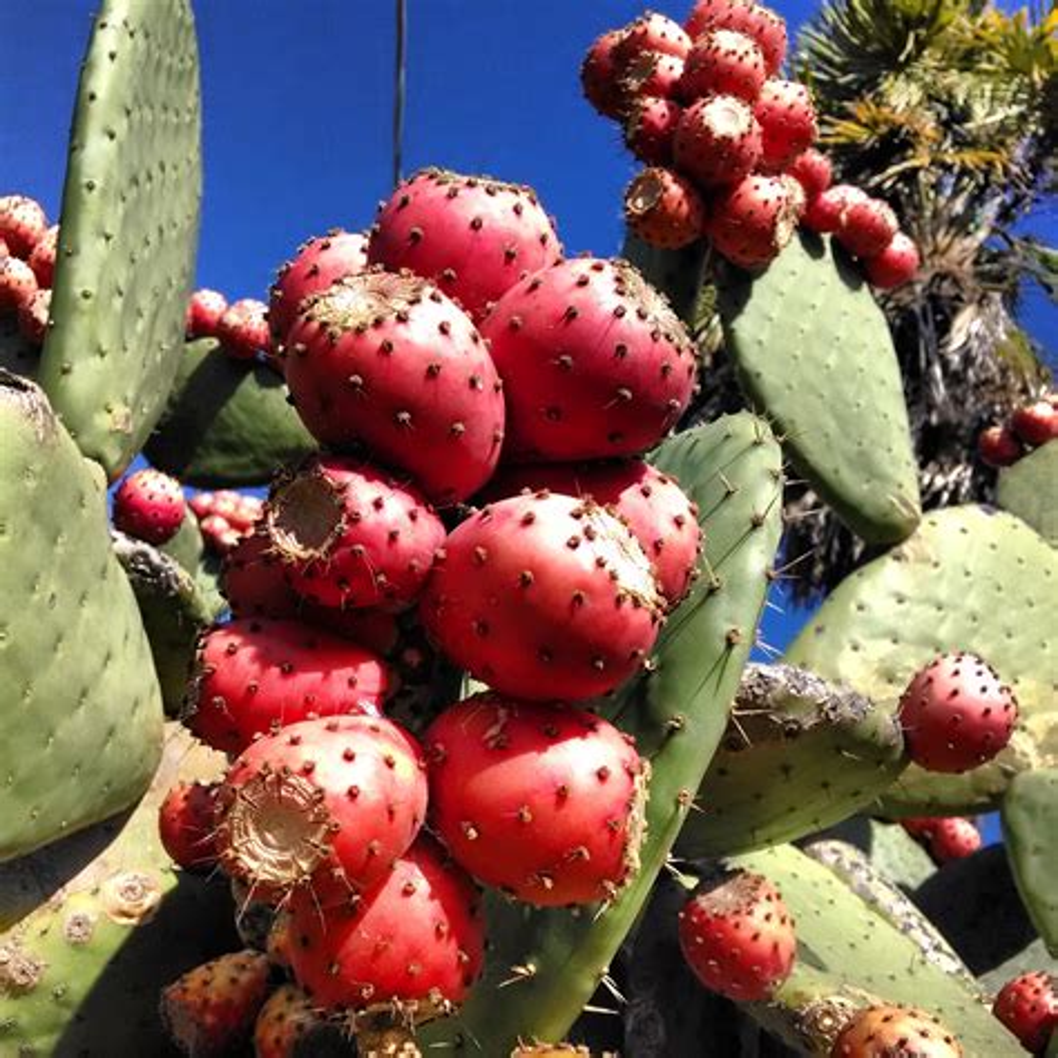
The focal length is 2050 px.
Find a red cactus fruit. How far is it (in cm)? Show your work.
Pixel: (543, 599)
Edges: (431, 579), (659, 619)
Apparent span = √((659 − 431)² + (619 − 579)²) = 231 px
True span ≈ 7.0 cm
Distance = focal length × true span ÷ apparent span = 2050 × 7.0 ÷ 231 = 62.1 cm
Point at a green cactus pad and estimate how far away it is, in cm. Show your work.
Pixel: (659, 731)
Edges: (507, 1052), (771, 436)
Apparent span = √((771 − 507)² + (1052 − 436)²) = 670 px
True span ≈ 23.4 cm
Distance = focal length × true span ÷ apparent span = 2050 × 23.4 ÷ 670 = 71.6 cm
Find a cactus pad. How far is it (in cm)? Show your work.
Pixel: (826, 382)
Edges: (773, 262), (896, 541)
Apparent span = √((896 − 773)² + (541 − 262)²) = 305 px
True span ≈ 19.4 cm
Distance = focal length × true span ÷ apparent span = 2050 × 19.4 ÷ 305 = 130.4 cm
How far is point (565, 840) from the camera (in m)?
0.612
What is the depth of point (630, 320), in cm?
66.2
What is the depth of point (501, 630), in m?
0.623
